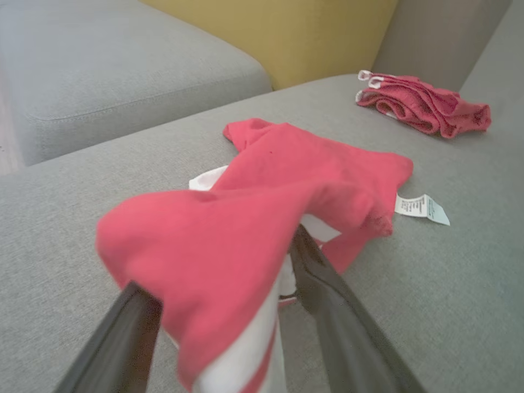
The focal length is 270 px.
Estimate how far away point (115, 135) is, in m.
0.50
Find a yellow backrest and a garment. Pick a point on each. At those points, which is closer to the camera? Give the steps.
Yellow backrest: at (312, 39), depth ≈ 60.9 cm
Garment: at (431, 108), depth ≈ 35.7 cm
Comparison: 35.7 < 60.9
Closer to the camera: garment
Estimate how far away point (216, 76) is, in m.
0.59
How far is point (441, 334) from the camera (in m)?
0.19
